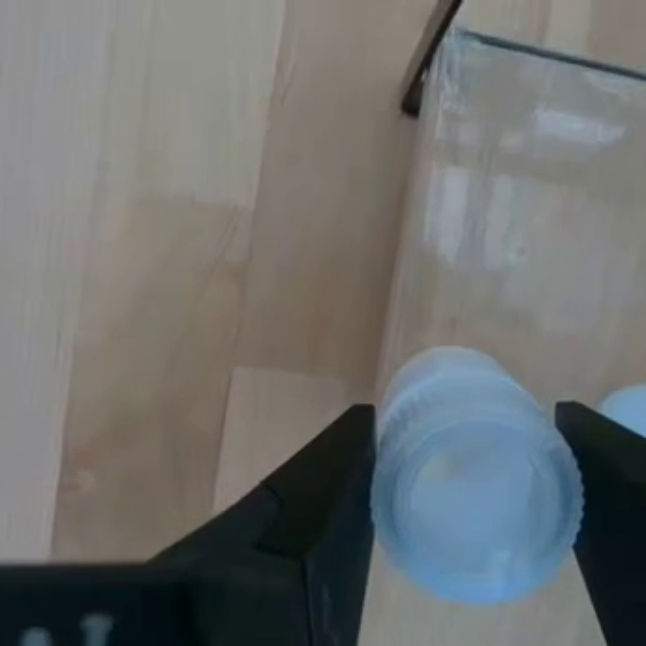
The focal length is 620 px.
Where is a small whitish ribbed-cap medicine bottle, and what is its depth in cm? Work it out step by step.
Position in the image: (457, 476)
Opposite edges: (375, 467), (582, 486)
Apparent span = sqrt((582 - 375)**2 + (486 - 467)**2) = 208 px
True span ~ 3.1 cm
Depth = focal length * true span / apparent span = 620 * 3.1 / 208 = 9.2 cm
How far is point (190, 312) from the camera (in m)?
0.187
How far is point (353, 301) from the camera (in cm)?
19.3
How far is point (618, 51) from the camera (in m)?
0.196
